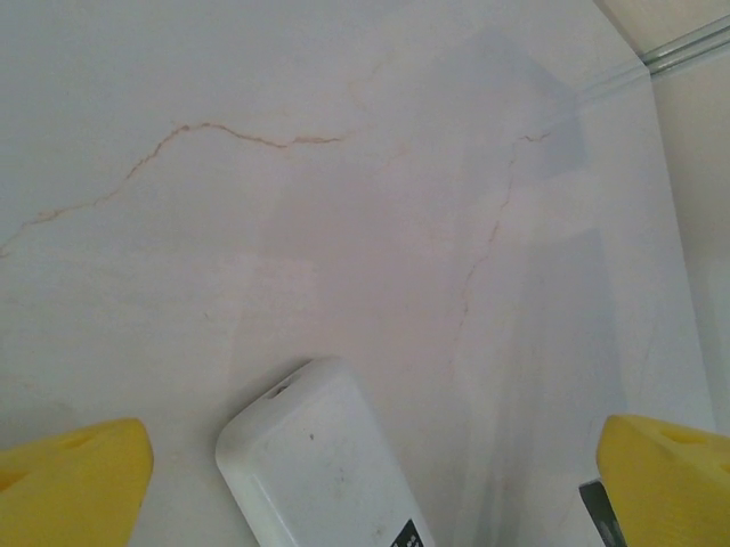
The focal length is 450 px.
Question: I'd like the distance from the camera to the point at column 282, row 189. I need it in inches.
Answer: 7 inches.

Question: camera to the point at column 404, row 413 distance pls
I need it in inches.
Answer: 8 inches.

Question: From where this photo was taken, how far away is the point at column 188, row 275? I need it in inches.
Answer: 5 inches.

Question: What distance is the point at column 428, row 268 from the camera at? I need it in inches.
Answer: 9 inches.

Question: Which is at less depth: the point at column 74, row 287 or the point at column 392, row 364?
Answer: The point at column 74, row 287.

